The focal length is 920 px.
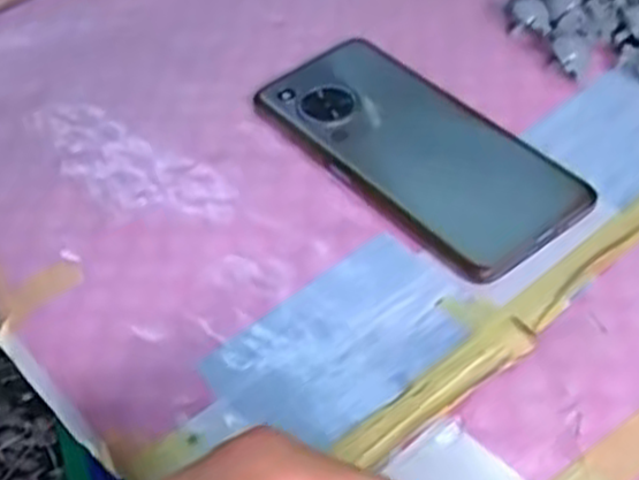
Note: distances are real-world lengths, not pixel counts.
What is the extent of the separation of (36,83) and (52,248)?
4.93 inches

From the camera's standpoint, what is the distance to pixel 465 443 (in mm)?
342

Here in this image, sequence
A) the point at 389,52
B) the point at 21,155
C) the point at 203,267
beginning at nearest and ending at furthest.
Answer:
the point at 203,267, the point at 21,155, the point at 389,52

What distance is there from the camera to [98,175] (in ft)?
1.47

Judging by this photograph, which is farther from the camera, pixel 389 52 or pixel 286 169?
pixel 389 52

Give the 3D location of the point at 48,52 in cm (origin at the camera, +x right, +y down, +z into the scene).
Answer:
(-15.6, -10.8, 52.3)

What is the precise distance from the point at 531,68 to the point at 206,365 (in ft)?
0.79

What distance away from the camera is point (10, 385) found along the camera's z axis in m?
0.75

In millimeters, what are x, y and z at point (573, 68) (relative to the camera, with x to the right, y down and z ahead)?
(129, -87, 471)

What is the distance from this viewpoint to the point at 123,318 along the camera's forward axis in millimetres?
392

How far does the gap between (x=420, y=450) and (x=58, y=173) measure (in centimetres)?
22.2

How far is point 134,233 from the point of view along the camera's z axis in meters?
0.43

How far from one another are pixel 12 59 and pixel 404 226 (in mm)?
254

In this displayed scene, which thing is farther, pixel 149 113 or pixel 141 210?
pixel 149 113

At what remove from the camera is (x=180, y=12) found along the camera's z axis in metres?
0.54

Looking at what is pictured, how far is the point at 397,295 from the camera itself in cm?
39.4

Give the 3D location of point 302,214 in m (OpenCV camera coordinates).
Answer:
(-0.008, -0.012, 0.424)

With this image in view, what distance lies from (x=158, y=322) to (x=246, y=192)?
0.08m

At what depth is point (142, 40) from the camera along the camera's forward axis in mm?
526

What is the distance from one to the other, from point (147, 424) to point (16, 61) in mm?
258

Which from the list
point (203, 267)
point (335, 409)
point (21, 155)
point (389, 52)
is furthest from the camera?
point (389, 52)

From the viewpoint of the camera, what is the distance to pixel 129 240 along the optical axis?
1.391 ft

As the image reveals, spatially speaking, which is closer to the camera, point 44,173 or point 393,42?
point 44,173
